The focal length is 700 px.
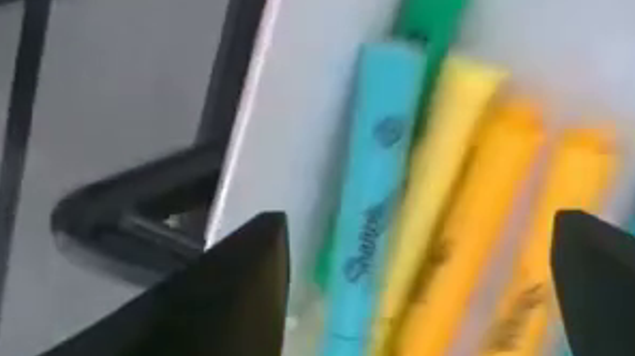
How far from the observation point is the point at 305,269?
213mm

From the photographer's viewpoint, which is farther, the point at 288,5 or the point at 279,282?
the point at 288,5

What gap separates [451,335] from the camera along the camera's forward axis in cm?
21.5

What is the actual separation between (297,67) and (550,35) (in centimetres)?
7.9

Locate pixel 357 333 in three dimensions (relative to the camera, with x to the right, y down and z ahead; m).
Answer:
(0.012, 0.047, 0.214)

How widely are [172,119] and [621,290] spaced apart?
0.92 m

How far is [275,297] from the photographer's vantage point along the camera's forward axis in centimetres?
9.4

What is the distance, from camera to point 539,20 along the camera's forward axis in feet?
0.64

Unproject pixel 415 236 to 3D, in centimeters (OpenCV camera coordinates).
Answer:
(2.9, 1.7, 20.8)

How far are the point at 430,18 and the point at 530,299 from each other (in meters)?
0.09

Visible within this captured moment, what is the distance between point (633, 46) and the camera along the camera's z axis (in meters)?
0.18

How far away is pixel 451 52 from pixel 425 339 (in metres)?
0.09

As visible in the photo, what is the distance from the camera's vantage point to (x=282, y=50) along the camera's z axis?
0.15 m

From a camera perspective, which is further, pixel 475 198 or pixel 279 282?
pixel 475 198

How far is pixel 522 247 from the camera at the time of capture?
0.20 meters

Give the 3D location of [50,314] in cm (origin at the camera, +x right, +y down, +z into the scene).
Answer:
(-43.8, 22.2, 119.3)

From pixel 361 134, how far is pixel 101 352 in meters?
0.14

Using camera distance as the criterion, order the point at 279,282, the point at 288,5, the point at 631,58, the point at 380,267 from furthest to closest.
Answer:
the point at 380,267, the point at 631,58, the point at 288,5, the point at 279,282

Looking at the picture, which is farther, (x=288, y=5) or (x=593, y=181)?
(x=593, y=181)

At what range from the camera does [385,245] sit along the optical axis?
206 mm

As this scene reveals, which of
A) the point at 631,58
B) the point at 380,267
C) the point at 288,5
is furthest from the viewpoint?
the point at 380,267

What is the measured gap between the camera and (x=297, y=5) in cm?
15.1

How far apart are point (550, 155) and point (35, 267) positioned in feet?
3.70
